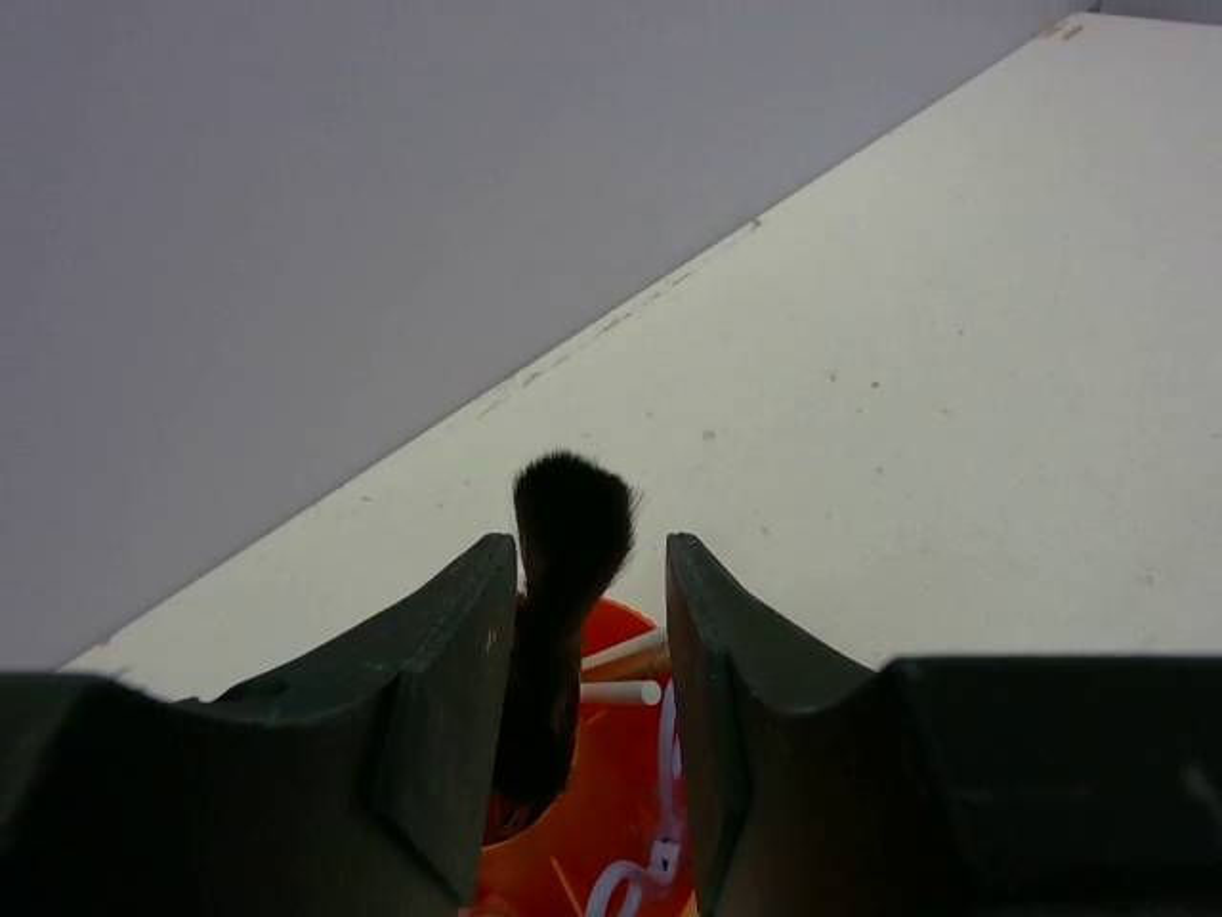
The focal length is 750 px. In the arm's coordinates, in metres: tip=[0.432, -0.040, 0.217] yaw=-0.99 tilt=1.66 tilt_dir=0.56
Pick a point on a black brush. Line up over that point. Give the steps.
Black brush: pixel (575, 507)
Where the gripper would land: (737, 878)
Error right in the image ≈ -0.011 m
Error up in the image ≈ 0.032 m
Image right, in the arm's axes = (cos(yaw), sin(yaw)) = (cos(-0.99), sin(-0.99)) = (0.549, -0.836)
Image up, in the arm's axes = (-sin(yaw), cos(yaw)) = (0.836, 0.549)
Move = error right · image right + error up · image up = -0.011 · (0.549, -0.836) + 0.032 · (0.836, 0.549) = (0.021, 0.027) m
Goal = tip + move = (0.432, -0.040) + (0.021, 0.027) = (0.453, -0.013) m
Length of the move = √(0.021² + 0.027²) = 0.034 m
Lined up already (within 0.02 m)? 0.034 ≥ 0.02, so no
